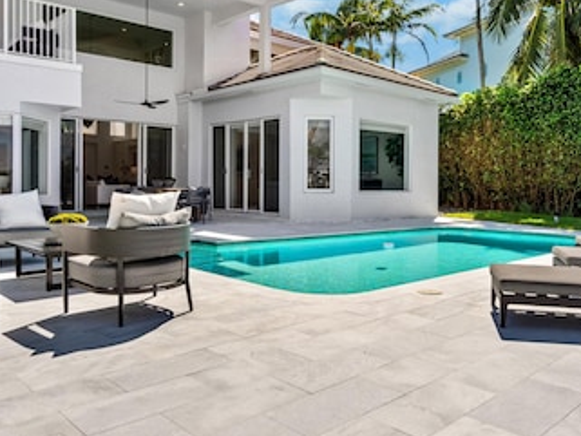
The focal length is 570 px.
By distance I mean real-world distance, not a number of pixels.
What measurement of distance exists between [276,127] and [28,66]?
5440 mm

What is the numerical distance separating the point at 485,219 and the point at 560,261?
26.4 ft

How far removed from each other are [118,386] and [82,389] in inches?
7.6

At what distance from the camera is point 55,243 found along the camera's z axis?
6272mm

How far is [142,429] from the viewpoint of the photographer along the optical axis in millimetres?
2850

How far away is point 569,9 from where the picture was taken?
1527cm

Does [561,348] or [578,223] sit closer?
[561,348]

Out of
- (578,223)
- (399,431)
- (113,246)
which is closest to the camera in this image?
(399,431)

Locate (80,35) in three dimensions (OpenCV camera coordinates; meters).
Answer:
(-5.25, -4.62, 14.12)

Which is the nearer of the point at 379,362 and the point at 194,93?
the point at 379,362

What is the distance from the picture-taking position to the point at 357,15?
922 inches

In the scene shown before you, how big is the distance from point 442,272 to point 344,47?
1843 centimetres

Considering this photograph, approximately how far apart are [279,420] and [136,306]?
283 centimetres

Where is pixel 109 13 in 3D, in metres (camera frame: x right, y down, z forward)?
(-4.70, -5.35, 14.55)

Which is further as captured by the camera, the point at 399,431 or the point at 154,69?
the point at 154,69

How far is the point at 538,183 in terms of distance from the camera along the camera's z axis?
13.9 meters

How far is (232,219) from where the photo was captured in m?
13.8

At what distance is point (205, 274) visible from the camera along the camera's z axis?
23.3 feet

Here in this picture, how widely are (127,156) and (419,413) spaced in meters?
14.1

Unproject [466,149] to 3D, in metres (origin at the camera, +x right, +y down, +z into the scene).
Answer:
(4.96, -1.96, 15.58)

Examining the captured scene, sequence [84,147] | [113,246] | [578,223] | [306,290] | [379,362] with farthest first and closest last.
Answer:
[84,147] → [578,223] → [306,290] → [113,246] → [379,362]

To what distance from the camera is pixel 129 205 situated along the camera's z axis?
17.4 feet

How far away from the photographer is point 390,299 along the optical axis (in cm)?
552
